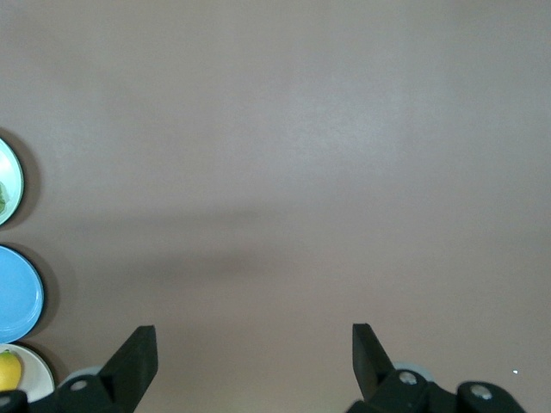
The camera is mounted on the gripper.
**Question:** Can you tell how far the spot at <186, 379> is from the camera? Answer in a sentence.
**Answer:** Along the camera's viewing axis, the spot at <186, 379> is 66.1 centimetres out.

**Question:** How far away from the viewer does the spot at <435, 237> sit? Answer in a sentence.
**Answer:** Relative to the camera, the spot at <435, 237> sits at a depth of 61.5 centimetres.

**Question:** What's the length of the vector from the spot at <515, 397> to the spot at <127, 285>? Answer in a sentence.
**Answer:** The distance separating the spot at <515, 397> and the spot at <127, 285> is roughly 79.1 centimetres.

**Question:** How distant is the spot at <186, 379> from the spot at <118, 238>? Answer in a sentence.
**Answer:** A straight line from the spot at <118, 238> to the spot at <186, 379> would be 31.0 centimetres long.

